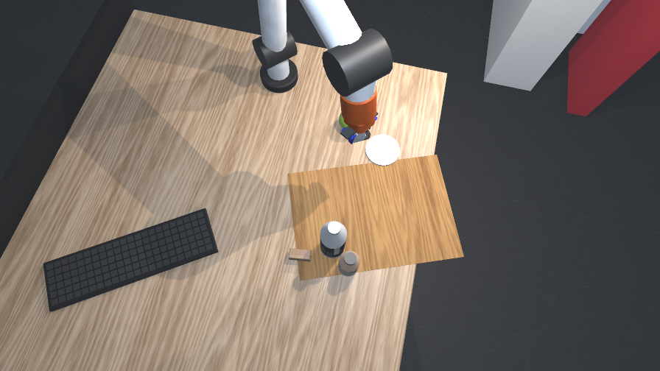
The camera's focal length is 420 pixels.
Q: Depth of the bottle at (333, 239) from the viewer?
A: 98.3 cm
Q: Determine whether the block at (300, 255) is positioned at a distance of less than 200 cm from the camera. Yes or no?
A: Yes
Q: For this image, determine the depth of the keyboard at (128, 259).
A: 109.5 cm
Q: If you measured from the camera, how much farther would the surface at (521, 40) be than the surface at (155, 244)?
A: 89.7 cm
Q: From where this photo was taken, how far away is the coaster at (382, 149)?
A: 124.0 cm
Q: Not the pixel distance, the real one: how far is the keyboard at (128, 259) from the block at (300, 255)?
A: 45.0 cm
Q: Looking at this photo, what's the depth of the surface at (272, 68)?
A: 123.6 cm
Q: what is distance of the surface at (76, 274) to the camera
A: 107.9 cm
